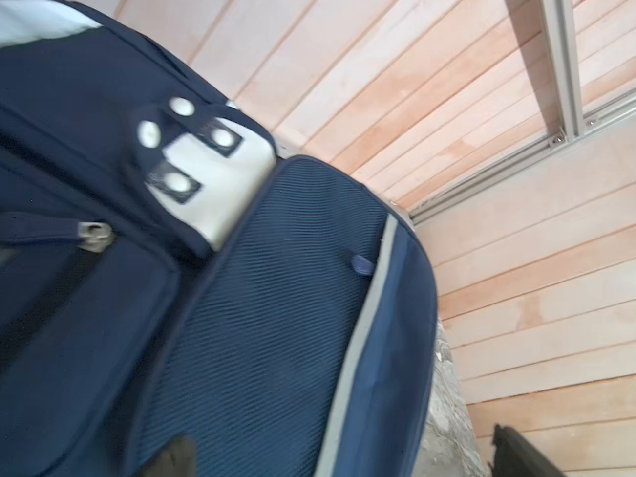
### A person stands in front of the camera, facing it. Which of their hands, right or left, is farther from the zip slider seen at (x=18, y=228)?
Left

### Counting pixel columns from the left edge, does the zip slider come after the middle column?
No

